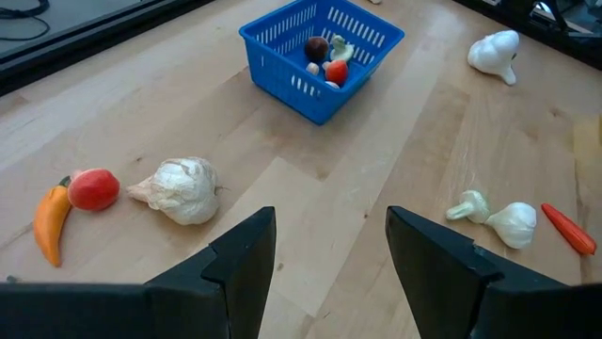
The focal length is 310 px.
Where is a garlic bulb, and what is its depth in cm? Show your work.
Position in the image: (176, 191)
Opposite edges: (164, 212), (195, 157)
Apparent size = √((195 − 164)² + (212 − 157)²) = 63 px
Actual size ≈ 4.0 cm
Distance from the camera = focal length × actual size ÷ apparent size = 310 × 4.0 ÷ 63 = 19.7 cm
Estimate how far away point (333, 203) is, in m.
0.254
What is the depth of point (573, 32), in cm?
53.7
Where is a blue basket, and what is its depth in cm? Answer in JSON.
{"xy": [277, 34], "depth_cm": 31.7}
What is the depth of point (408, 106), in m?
0.353
